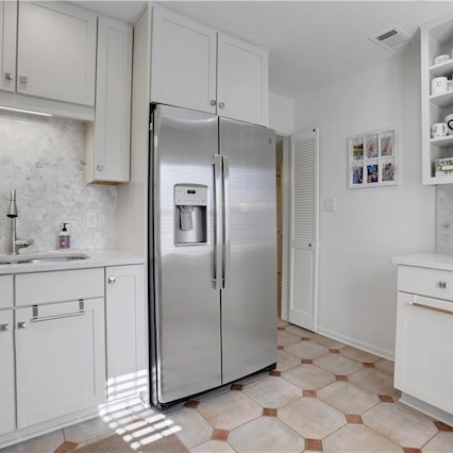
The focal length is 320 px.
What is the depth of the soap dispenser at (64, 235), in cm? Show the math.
Edges: (64, 222), (64, 249)
Physical size ≈ 18.9 cm
Apparent size = 249 - 222 = 27 px
Depth = focal length * physical size / apparent size = 320 * 18.9 / 27 = 224.0 cm
